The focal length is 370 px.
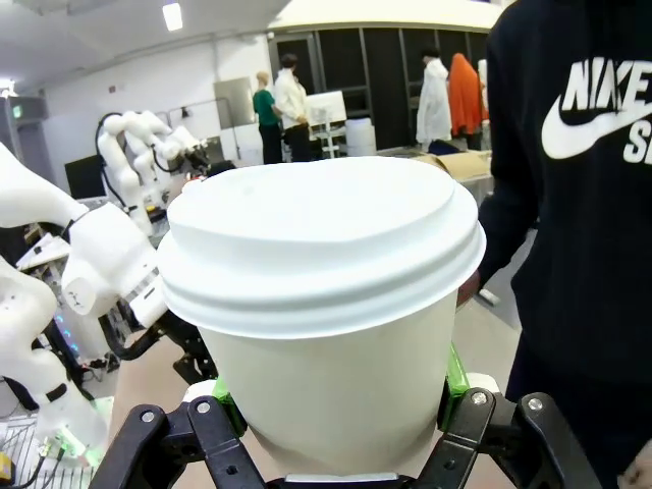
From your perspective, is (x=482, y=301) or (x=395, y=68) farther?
(x=395, y=68)

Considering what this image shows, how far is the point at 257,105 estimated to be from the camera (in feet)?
14.556

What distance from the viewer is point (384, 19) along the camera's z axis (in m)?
5.490

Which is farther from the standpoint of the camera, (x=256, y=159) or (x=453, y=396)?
(x=256, y=159)

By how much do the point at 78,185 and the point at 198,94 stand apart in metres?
3.529

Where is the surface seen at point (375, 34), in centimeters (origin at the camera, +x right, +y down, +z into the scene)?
(85.2, -376.3, 560.8)

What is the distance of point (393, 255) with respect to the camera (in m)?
0.068

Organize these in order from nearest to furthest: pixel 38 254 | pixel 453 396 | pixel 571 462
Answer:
pixel 571 462, pixel 453 396, pixel 38 254

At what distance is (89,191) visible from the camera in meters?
2.530

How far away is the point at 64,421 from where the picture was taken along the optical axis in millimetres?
624

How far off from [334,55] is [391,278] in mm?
6433

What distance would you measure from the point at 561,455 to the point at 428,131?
378.8 centimetres

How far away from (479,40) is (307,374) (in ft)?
26.049

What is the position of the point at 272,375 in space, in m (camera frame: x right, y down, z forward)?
(-0.012, 0.027, 0.080)

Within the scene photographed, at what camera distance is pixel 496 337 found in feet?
6.228

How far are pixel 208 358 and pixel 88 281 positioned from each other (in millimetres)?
206

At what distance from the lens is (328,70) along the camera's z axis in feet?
18.557

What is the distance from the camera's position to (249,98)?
18.463 ft

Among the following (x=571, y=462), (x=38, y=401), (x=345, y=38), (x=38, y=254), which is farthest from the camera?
(x=345, y=38)

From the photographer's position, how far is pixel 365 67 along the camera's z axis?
5778 mm

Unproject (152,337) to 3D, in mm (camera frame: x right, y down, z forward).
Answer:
(-239, 117, 467)

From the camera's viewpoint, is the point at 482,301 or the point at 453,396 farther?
the point at 482,301

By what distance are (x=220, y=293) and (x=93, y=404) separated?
101.5cm
